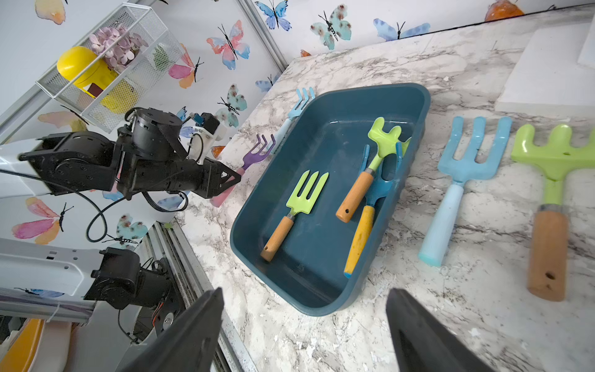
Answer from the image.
<question>With only leftward moves allowed in the camera's view, which of the green fork near column 300, row 204 or the light blue plastic fork near column 463, row 169 should be moved to close the gap between them?</question>
<answer>the light blue plastic fork</answer>
<question>Which side edge, left or right, could the light blue plastic fork near column 463, row 169 reach only after the longer sideways trip?</question>
<answer>left</answer>
